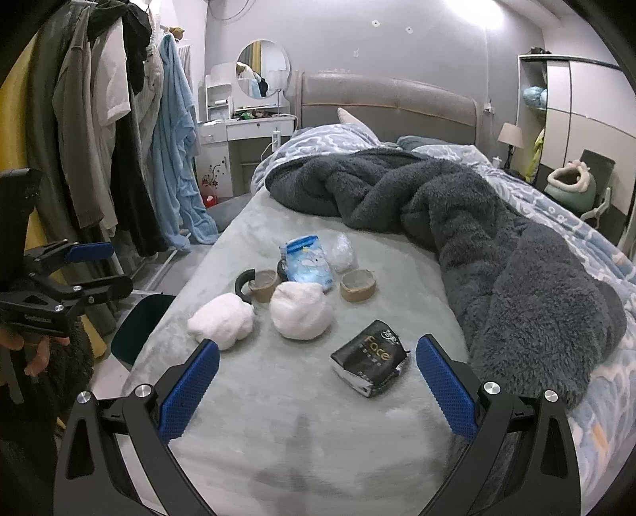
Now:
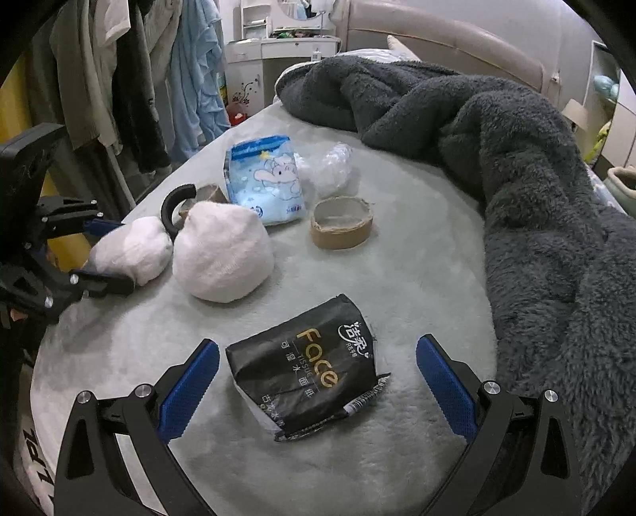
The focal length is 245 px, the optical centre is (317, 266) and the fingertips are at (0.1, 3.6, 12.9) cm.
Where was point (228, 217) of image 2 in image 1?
[310, 289]
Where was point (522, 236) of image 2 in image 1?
[462, 268]
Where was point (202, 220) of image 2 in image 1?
[296, 292]
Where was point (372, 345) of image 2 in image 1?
[398, 338]
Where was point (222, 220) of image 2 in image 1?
[307, 291]
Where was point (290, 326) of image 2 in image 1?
[359, 337]
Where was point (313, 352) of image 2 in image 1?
[374, 346]
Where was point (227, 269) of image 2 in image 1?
[316, 317]
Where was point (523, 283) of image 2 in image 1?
[466, 293]
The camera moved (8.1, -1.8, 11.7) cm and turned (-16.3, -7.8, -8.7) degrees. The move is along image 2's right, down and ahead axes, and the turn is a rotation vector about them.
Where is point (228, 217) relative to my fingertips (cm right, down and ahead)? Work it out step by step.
In image 1: (310, 289)
Lens distortion: small
Without the rotation = (310, 289) rotated by (16.3, 7.8, 8.7) degrees = (346, 220)
Disparity in x = 346 − 228 = 118 px
Pixels from centre = 346 − 317 = 29 px
Depth = (focal length × move right − pixels from centre × move ahead) ÷ disparity = (245 × 8.1 − 29 × 11.7) ÷ 118 = (1984.5 − 339.3) ÷ 118 = 1645.2 ÷ 118 = 13.9 cm
Right of the camera ≈ -5.4 cm
Down from the camera ≈ -3.0 cm
From the fingertips = (right, down, depth) − fingertips = (-5.4, -3.0, 13.9) − (0.1, 3.6, 12.9) = (-5.5, -6.6, 1.0) cm
Would closing now pinch that exact spot? no
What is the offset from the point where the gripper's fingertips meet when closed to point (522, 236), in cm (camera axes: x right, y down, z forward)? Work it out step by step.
In image 1: (462, 268)
Lens distortion: too large to triangulate
Estimated depth ≈ 13.9 cm
Right of the camera ≈ 16.0 cm
Down from the camera ≈ -2.3 cm
From the fingertips = (right, down, depth) − fingertips = (16.0, -2.3, 13.9) − (0.1, 3.6, 12.9) = (15.9, -5.9, 1.0) cm
Would closing now pinch that exact spot? no
